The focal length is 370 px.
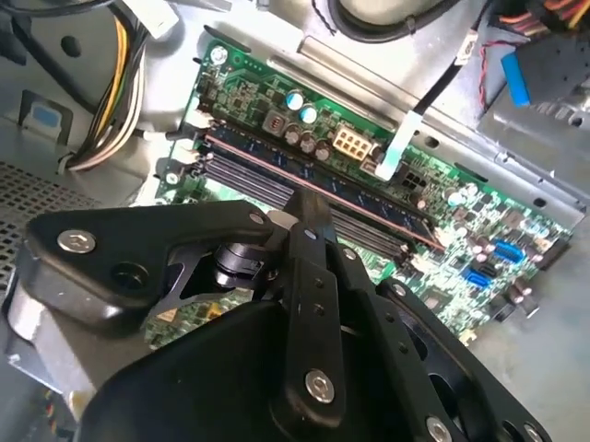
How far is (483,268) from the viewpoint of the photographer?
232 millimetres

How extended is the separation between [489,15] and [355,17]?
2.58 inches

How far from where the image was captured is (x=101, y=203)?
18.4cm

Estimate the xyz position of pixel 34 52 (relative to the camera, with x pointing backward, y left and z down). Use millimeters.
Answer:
(-185, 133, -86)

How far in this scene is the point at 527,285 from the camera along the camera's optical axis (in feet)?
0.783

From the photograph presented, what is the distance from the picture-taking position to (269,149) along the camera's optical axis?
0.609 ft

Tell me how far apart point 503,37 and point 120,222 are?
0.658 feet

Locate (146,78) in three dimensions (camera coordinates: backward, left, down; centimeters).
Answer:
(-19.2, 7.9, -7.5)

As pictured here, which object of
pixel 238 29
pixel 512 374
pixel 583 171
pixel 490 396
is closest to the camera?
pixel 490 396

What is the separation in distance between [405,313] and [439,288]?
0.158 m

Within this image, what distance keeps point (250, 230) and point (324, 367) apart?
0.047 metres

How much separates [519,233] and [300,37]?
0.577 ft

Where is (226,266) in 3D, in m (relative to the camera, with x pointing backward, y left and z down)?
(-0.105, 0.020, 0.013)

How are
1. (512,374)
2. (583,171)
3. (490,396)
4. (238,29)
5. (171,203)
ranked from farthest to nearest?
(512,374) → (171,203) → (238,29) → (583,171) → (490,396)

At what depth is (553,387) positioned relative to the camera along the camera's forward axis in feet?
0.680

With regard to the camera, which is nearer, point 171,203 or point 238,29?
point 238,29

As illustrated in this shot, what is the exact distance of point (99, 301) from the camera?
0.206 feet

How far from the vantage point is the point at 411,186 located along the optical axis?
0.200m

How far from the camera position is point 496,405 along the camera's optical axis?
0.081m

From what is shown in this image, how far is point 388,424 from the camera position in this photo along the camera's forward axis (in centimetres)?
6.6

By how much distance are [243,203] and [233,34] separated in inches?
4.36

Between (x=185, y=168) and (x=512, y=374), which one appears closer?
(x=185, y=168)

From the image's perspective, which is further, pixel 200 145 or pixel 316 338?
pixel 200 145
